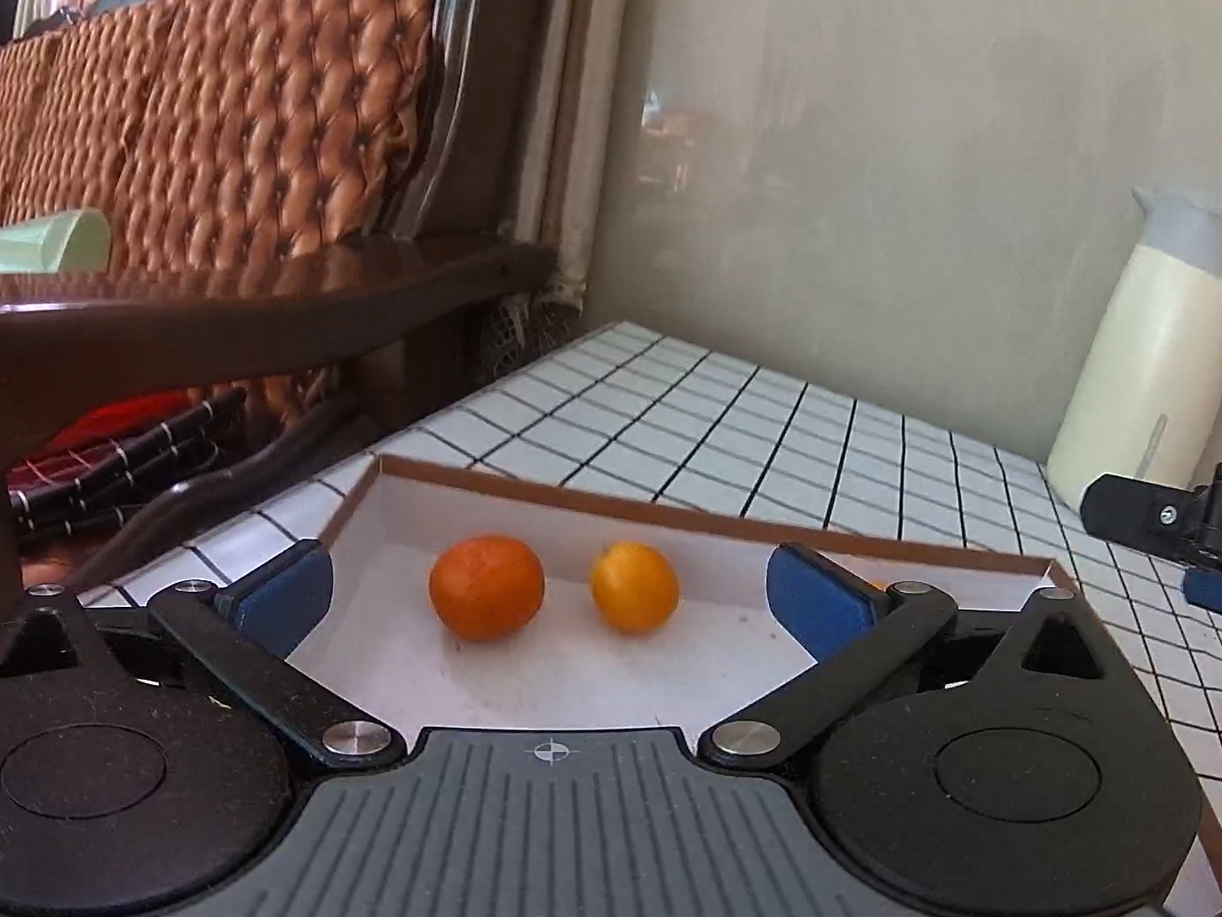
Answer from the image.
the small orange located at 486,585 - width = 0.042 m
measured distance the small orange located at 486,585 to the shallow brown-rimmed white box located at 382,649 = 0.048 m
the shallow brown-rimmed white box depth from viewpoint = 0.225 m
